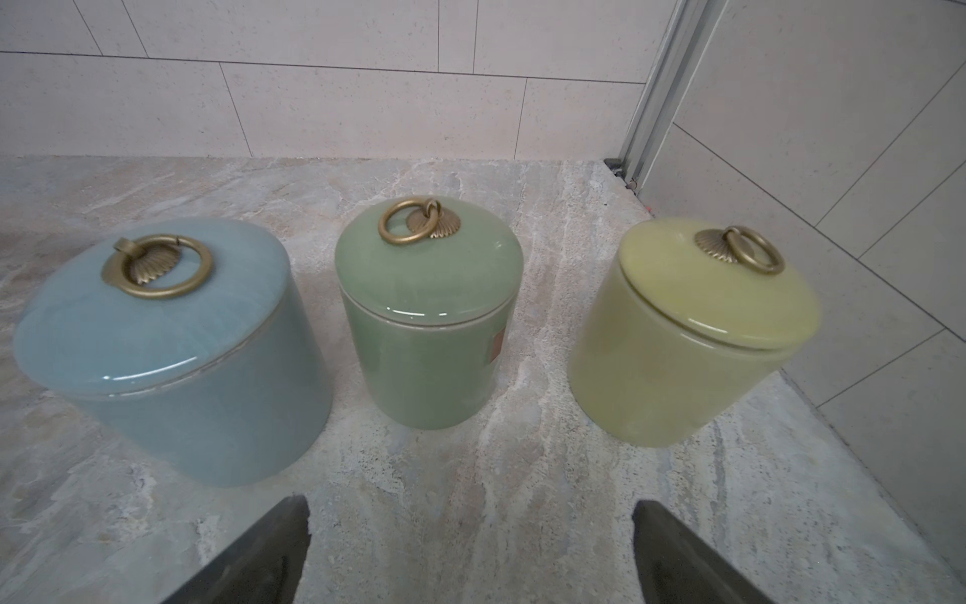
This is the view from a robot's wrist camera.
finger-to-brass knob located at <146, 256> gap: 5.3 in
finger-to-tea canister located at <166, 332> gap: 4.1 in
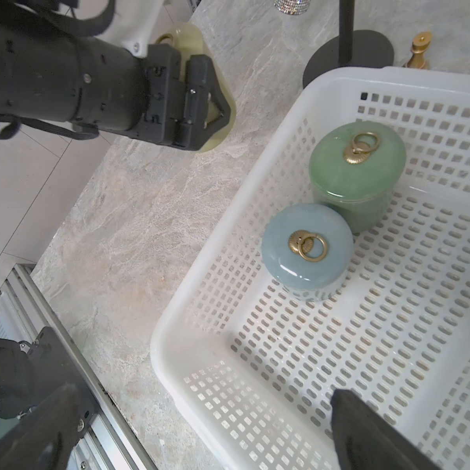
finger-to-blue canister located at <306, 242> gap: 7.2 in
finger-to-green canister located at <359, 159> gap: 9.4 in
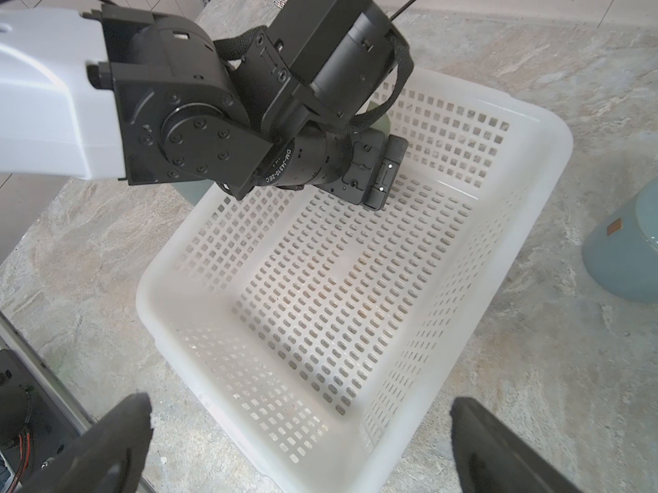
finger-to-white basket located at <310, 304> gap: 10.6 in
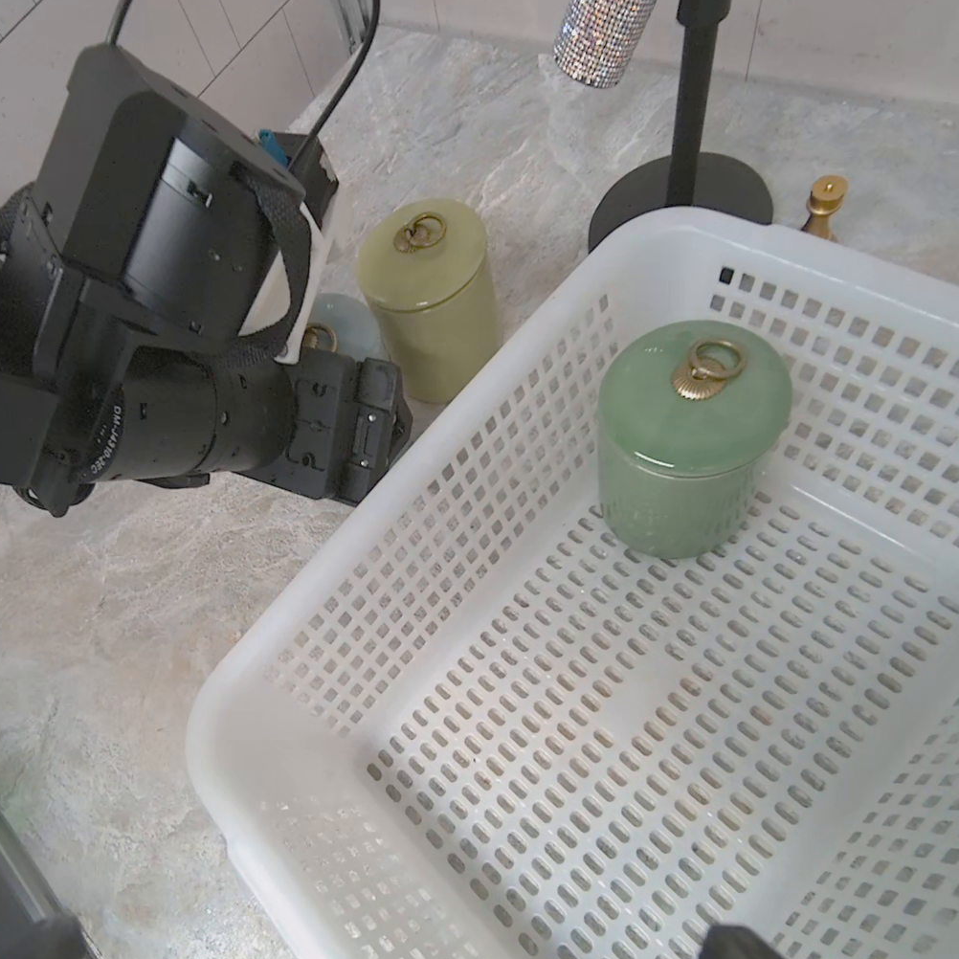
finger-to-white basket located at <540, 749> gap: 10.3 in
